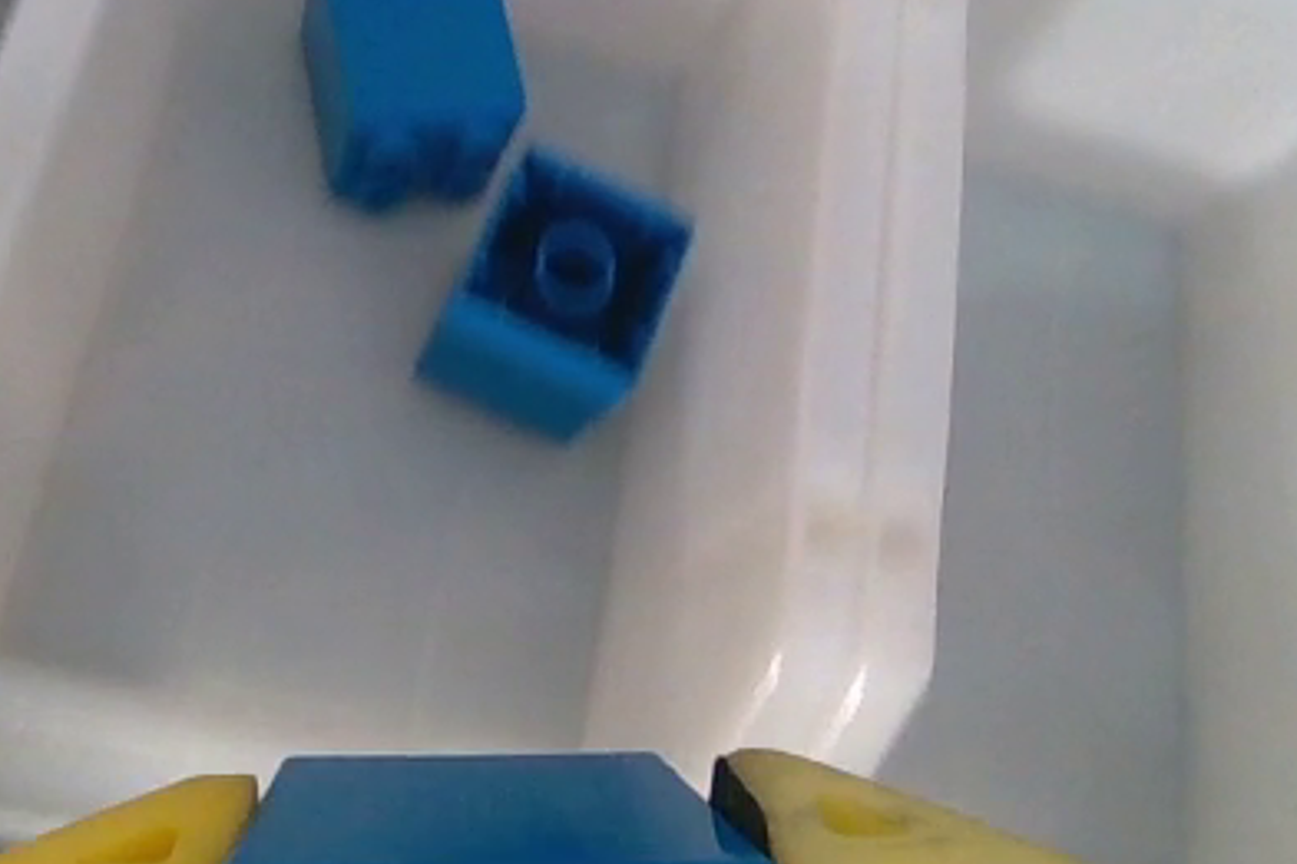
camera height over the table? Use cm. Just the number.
23
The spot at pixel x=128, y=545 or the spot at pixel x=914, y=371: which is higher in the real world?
spot at pixel x=914, y=371
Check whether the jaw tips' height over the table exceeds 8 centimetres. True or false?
true
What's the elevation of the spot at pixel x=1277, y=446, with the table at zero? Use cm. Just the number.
3
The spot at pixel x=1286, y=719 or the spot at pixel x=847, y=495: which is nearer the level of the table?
spot at pixel x=1286, y=719
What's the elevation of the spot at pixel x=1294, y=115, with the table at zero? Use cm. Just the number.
5
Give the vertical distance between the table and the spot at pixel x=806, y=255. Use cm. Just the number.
7
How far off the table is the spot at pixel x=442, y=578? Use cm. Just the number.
0
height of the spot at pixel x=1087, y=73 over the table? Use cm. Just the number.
4
